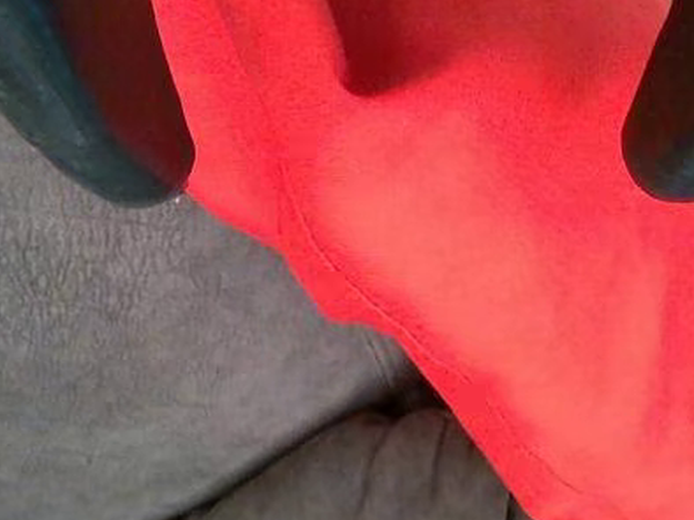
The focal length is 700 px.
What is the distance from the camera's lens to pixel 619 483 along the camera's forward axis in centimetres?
19.5

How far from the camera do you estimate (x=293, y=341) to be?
11.27 inches

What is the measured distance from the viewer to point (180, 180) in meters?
0.103

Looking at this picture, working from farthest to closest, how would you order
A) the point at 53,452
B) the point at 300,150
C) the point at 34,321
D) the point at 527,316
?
the point at 53,452, the point at 34,321, the point at 527,316, the point at 300,150

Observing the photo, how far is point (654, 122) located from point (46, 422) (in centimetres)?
25.5

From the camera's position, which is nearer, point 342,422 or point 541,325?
point 541,325

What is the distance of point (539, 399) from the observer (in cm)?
16.2

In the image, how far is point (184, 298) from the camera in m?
0.259

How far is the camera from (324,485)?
0.959ft

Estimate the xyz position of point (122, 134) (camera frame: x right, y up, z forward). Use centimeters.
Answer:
(-2.5, 1.4, 7.7)

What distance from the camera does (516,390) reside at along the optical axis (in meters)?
0.159

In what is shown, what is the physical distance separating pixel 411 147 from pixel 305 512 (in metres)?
0.215

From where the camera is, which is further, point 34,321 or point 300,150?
point 34,321

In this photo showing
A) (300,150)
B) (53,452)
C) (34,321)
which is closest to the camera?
(300,150)

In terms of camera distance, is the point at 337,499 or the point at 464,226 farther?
the point at 337,499

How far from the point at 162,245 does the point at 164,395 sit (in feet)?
0.227

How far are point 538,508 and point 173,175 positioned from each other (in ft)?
0.584

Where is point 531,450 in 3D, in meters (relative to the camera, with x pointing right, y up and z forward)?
(0.049, -0.050, 0.187)

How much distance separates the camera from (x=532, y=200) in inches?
5.05

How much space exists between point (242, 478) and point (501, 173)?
0.245 metres

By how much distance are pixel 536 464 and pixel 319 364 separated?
0.370 ft

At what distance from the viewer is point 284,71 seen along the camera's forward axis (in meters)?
0.110

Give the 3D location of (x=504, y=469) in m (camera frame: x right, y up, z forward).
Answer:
(0.050, -0.066, 0.222)
